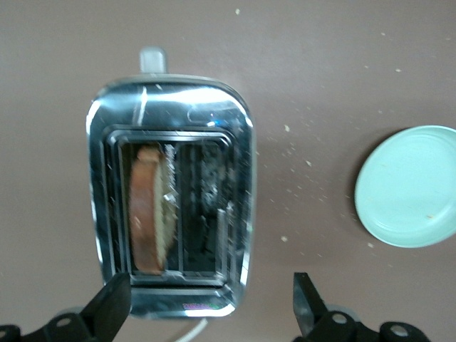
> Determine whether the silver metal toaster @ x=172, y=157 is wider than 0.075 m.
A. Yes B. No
A
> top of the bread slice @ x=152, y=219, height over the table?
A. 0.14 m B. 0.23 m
B
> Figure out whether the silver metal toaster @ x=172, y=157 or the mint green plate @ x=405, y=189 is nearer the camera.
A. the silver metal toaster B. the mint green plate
A
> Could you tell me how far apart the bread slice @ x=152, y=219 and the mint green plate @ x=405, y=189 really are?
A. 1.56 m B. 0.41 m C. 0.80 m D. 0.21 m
B
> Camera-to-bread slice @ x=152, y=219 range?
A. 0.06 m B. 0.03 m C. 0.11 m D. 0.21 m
D
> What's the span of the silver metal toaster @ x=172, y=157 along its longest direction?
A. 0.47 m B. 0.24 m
B
